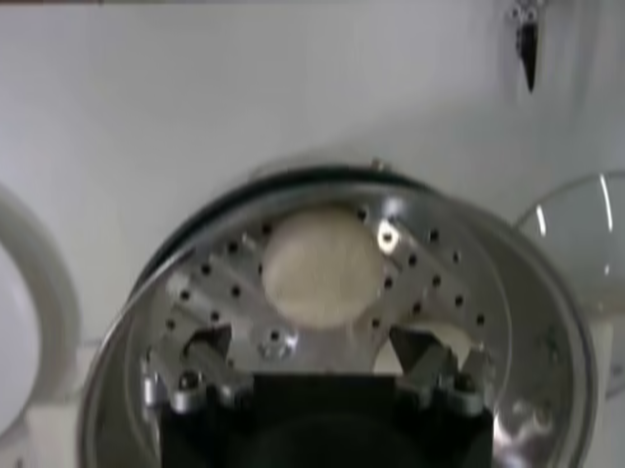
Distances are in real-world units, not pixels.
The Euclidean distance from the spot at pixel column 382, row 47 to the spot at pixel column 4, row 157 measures 341 mm.
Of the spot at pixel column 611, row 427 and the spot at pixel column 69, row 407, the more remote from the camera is the spot at pixel column 611, row 427.
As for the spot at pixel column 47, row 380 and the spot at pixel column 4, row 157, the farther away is the spot at pixel column 47, row 380.
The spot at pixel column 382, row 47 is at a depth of 378 mm.
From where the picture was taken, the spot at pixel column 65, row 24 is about 328 mm away.
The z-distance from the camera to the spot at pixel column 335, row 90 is 381 mm.
